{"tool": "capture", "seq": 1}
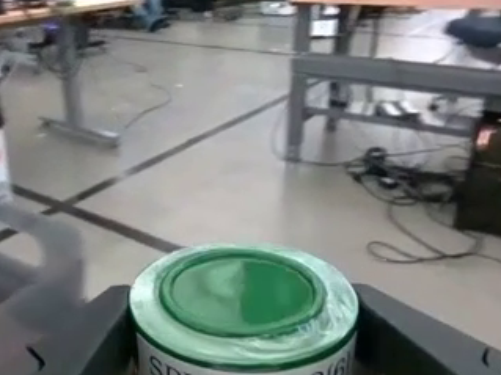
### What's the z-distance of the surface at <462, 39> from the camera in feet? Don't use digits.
eleven feet

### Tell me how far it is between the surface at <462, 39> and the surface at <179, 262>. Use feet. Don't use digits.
twelve feet

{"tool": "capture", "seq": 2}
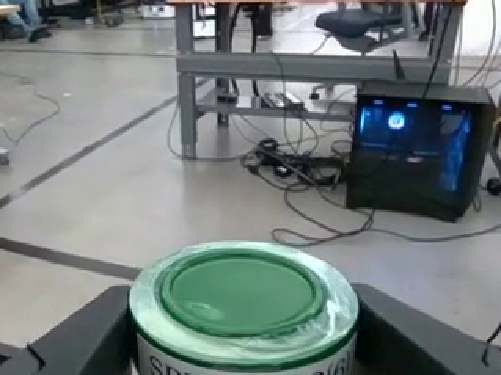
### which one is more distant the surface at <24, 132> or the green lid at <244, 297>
the surface at <24, 132>

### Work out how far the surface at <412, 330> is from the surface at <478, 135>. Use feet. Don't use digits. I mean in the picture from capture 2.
seven feet

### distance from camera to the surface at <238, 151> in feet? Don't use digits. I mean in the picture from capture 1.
nine feet

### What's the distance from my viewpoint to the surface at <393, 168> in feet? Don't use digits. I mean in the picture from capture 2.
seven feet

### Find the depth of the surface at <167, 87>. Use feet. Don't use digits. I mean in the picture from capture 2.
thirteen feet

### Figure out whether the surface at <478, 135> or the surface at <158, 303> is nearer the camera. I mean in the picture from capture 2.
the surface at <158, 303>

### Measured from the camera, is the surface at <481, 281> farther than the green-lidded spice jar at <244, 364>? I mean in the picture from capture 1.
yep

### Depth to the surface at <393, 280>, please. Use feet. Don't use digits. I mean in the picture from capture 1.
six feet

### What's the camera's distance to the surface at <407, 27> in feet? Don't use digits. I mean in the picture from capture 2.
ten feet

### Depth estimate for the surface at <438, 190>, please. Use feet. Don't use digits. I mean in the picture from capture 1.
eight feet

